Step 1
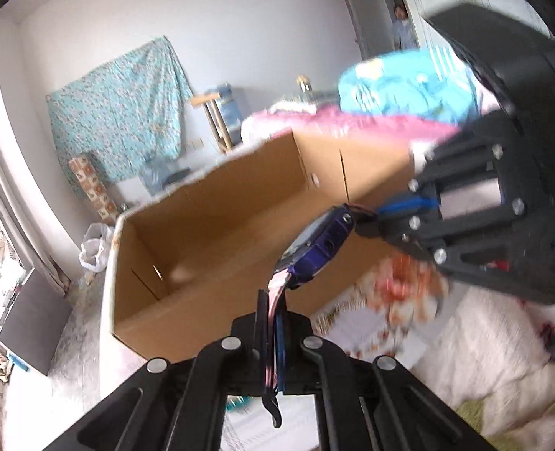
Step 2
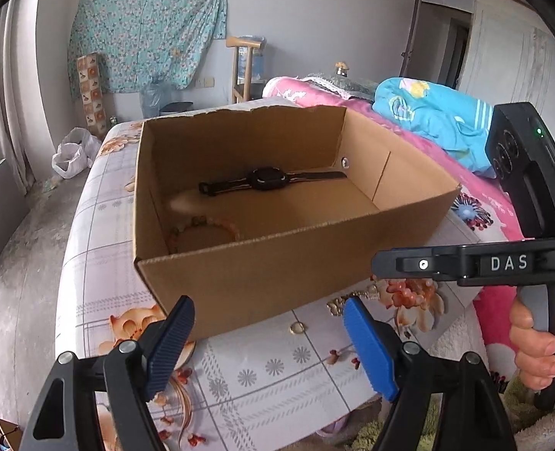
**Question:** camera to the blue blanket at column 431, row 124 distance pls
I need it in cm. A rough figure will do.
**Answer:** 57 centimeters

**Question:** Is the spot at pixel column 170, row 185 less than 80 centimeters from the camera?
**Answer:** yes

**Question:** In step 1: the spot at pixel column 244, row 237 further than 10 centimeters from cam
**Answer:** yes

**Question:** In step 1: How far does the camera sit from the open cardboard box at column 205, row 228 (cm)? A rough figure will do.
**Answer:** 36 centimeters

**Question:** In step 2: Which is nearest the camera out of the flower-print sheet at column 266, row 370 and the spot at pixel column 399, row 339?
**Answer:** the spot at pixel column 399, row 339

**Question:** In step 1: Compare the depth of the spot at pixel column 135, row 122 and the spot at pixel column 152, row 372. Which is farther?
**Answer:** the spot at pixel column 135, row 122

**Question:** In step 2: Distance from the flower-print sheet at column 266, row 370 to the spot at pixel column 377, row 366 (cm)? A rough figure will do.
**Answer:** 12 centimeters

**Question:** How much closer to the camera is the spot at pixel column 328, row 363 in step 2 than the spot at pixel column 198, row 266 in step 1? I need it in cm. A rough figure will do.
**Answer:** 15 centimeters

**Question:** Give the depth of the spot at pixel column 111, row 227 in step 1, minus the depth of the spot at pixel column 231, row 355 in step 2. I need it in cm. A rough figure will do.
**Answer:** 129 centimeters

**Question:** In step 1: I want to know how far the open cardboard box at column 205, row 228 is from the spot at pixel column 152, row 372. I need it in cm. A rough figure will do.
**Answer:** 31 centimeters

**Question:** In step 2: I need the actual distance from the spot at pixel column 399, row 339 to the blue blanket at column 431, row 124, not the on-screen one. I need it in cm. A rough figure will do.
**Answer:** 75 centimeters

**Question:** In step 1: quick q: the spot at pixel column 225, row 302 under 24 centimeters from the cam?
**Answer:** yes

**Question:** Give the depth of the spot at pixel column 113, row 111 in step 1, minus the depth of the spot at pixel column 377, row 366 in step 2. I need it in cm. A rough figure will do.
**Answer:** 139 centimeters

